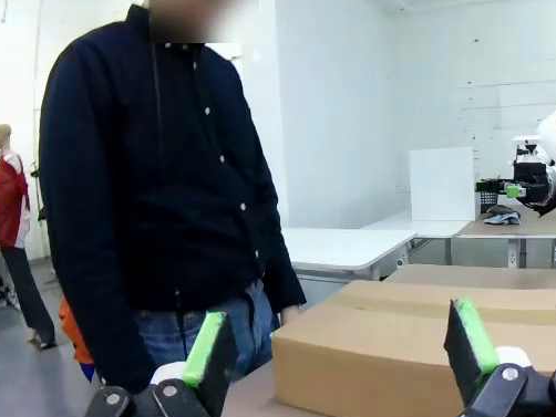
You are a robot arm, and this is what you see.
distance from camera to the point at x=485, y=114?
~3.032 m
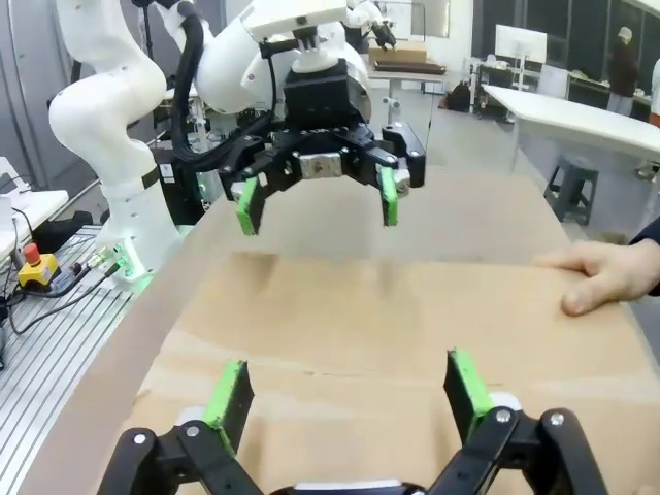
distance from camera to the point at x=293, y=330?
~0.244 m
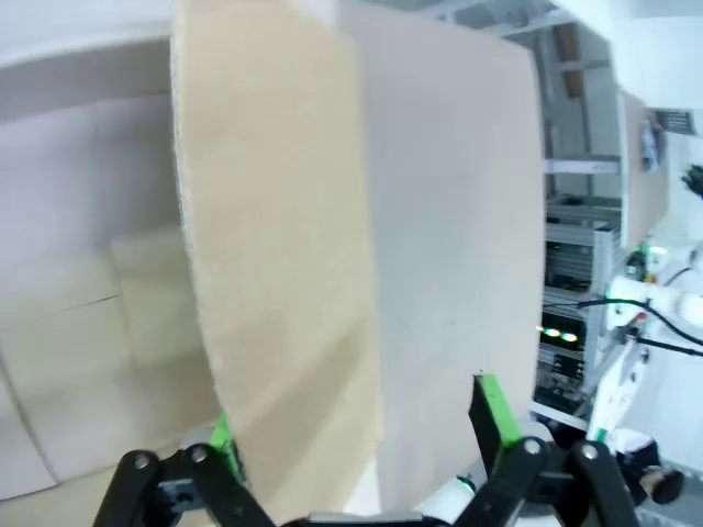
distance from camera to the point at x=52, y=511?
~0.184 m
